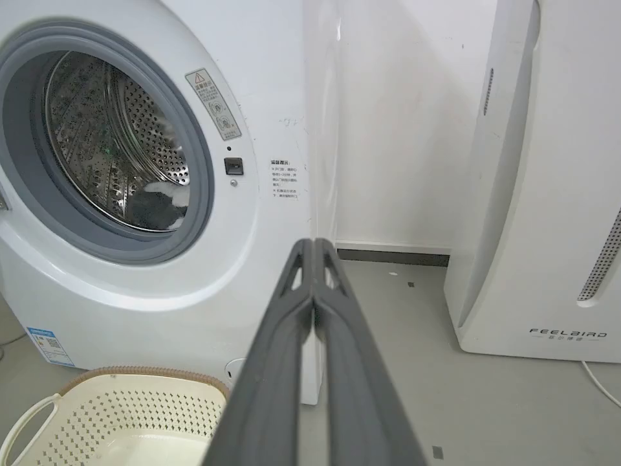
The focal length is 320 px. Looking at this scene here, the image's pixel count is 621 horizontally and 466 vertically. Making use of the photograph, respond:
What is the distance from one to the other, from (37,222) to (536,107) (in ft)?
2.579

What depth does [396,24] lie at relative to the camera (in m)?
0.715

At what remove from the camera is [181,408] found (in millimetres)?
554

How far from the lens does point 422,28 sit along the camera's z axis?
2.332ft

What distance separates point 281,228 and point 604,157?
474 mm

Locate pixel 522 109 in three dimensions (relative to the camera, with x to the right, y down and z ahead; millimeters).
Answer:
(315, -184, 469)

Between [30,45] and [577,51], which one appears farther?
[577,51]

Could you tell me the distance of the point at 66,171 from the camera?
55.2 centimetres

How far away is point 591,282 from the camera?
554mm

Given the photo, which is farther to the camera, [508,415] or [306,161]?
[508,415]

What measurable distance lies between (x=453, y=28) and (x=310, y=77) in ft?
1.883

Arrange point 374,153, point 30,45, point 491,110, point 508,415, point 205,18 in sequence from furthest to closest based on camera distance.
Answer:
1. point 374,153
2. point 508,415
3. point 491,110
4. point 30,45
5. point 205,18

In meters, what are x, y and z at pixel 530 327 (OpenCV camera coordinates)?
(0.439, 0.188, 0.631)

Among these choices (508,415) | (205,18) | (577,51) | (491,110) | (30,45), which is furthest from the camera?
(508,415)

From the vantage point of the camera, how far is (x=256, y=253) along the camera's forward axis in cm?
43.7

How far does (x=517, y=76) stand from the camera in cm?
45.3

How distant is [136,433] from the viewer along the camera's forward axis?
0.578m

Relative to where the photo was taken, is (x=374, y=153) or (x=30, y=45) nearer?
(x=30, y=45)

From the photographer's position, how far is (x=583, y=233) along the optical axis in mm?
506

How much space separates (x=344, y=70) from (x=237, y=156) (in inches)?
20.38

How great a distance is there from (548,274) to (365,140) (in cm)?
51.0

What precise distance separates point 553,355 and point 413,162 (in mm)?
542

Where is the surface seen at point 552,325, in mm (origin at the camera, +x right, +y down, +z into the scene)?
(474, 181, 616)
